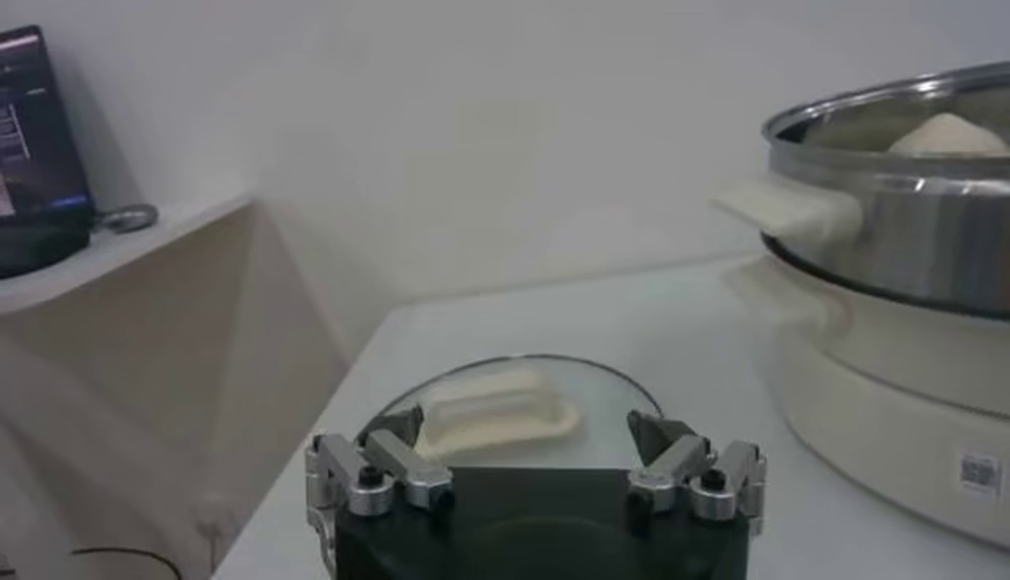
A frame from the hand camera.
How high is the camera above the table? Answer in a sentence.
The lens's height over the table is 28.9 cm.
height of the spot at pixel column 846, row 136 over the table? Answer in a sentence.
The spot at pixel column 846, row 136 is 18.6 cm above the table.
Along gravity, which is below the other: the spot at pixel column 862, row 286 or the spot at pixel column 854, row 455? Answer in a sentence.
Of the spot at pixel column 862, row 286 and the spot at pixel column 854, row 455, the spot at pixel column 854, row 455 is lower.
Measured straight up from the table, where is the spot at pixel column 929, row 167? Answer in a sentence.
Measured up from the table, the spot at pixel column 929, row 167 is at 21.2 cm.
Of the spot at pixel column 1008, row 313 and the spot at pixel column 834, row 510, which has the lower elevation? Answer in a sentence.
The one that's lower is the spot at pixel column 834, row 510.
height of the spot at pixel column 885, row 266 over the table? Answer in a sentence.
The spot at pixel column 885, row 266 is 16.2 cm above the table.
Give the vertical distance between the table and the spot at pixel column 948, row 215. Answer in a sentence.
Measured up from the table, the spot at pixel column 948, row 215 is at 19.2 cm.
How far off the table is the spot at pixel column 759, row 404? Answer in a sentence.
Measured up from the table, the spot at pixel column 759, row 404 is at 0.0 cm.
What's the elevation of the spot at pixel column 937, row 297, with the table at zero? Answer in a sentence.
Measured up from the table, the spot at pixel column 937, row 297 is at 15.2 cm.
